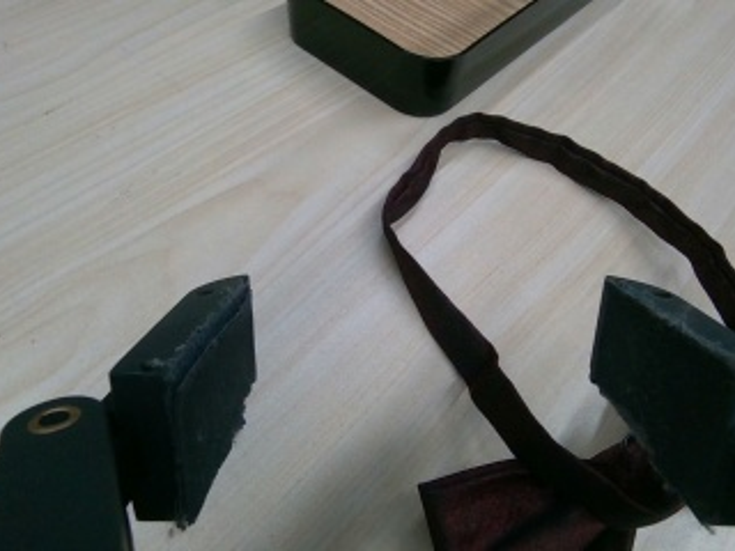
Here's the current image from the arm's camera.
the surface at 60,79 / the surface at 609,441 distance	10 in.
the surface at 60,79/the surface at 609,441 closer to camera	The surface at 609,441.
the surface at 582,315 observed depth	7 in.
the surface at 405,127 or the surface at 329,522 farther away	The surface at 405,127.
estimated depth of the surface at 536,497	5 in.
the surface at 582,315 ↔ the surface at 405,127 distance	4 in.
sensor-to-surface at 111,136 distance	8 in.
